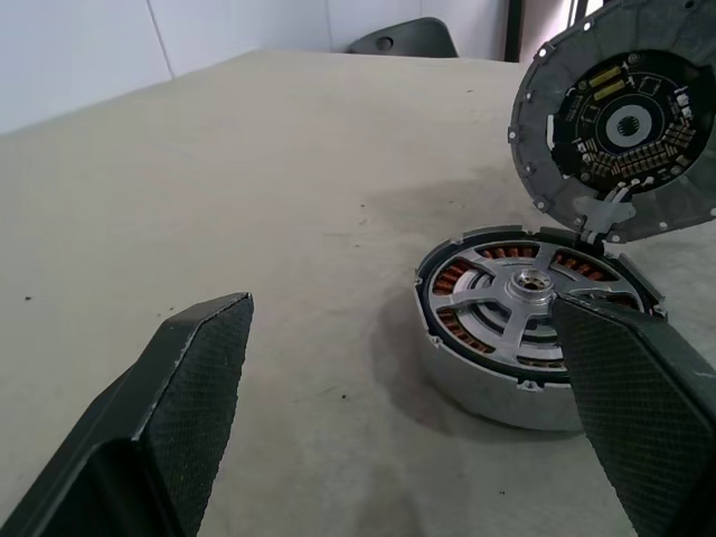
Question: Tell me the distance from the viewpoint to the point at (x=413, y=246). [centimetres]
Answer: approx. 24.4 cm

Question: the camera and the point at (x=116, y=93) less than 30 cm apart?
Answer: no

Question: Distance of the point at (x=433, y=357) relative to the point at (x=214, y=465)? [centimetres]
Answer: approx. 9.6 cm

